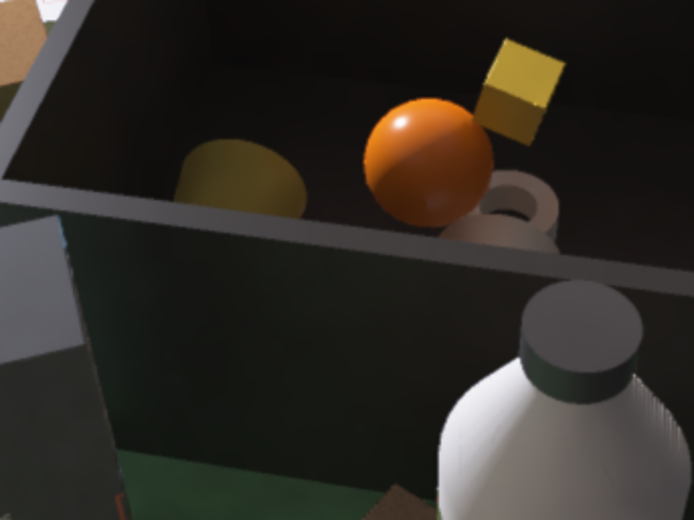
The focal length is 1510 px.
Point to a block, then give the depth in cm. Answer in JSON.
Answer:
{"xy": [516, 92], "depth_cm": 71.9}

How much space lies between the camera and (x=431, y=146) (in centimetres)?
72.8

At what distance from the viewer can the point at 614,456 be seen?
1.278 feet

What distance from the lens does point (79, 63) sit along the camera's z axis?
707 mm

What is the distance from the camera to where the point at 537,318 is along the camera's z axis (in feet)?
1.246

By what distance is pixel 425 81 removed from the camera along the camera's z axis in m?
0.911

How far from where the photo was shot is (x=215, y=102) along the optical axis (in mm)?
912

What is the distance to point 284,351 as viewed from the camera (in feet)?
2.161
